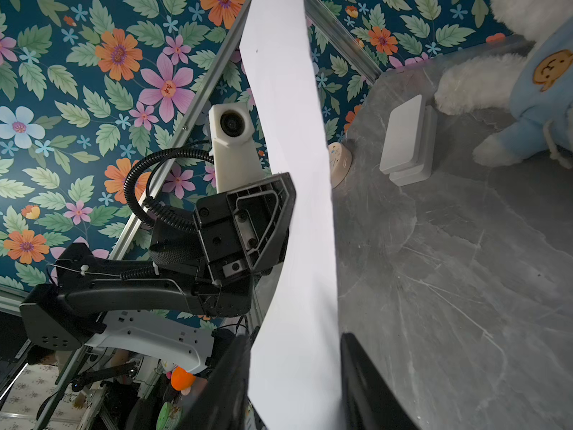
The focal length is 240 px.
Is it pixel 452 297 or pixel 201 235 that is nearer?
pixel 201 235

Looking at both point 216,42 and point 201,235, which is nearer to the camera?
point 201,235

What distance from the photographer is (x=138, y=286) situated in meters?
0.297

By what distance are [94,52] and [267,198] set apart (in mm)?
661

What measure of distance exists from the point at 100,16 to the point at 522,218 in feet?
2.777

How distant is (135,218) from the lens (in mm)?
653

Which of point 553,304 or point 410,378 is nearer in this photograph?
point 553,304

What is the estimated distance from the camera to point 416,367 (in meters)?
0.307

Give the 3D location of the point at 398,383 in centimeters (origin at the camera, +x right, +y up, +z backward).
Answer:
(14.4, -20.3, -31.5)

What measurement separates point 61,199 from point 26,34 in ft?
1.104

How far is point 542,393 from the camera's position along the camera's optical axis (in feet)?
0.711

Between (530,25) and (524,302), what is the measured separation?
11.72 inches

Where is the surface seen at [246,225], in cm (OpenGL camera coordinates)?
(-3.2, -0.7, -19.3)

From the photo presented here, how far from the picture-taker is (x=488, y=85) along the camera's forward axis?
0.324 metres

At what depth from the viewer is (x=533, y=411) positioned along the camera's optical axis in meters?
0.216

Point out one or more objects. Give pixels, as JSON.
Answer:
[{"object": "paper", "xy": [289, 148]}]

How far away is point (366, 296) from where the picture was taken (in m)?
0.413

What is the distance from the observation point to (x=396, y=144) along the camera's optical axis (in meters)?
0.431
